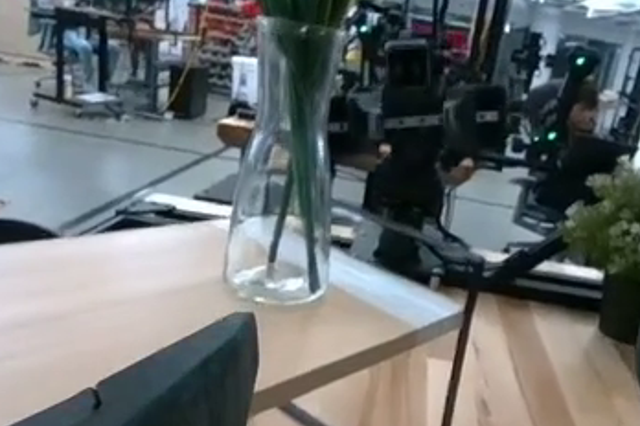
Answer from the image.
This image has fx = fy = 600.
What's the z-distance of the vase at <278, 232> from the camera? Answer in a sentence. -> It's 31.0 cm away.
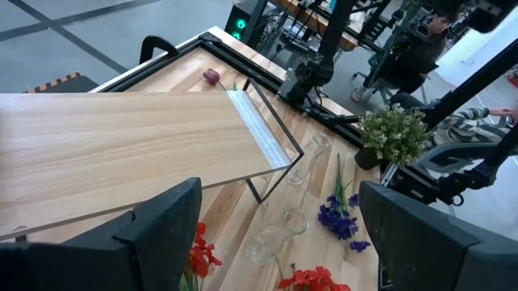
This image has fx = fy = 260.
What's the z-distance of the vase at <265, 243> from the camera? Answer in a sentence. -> It's 49.2 cm away.
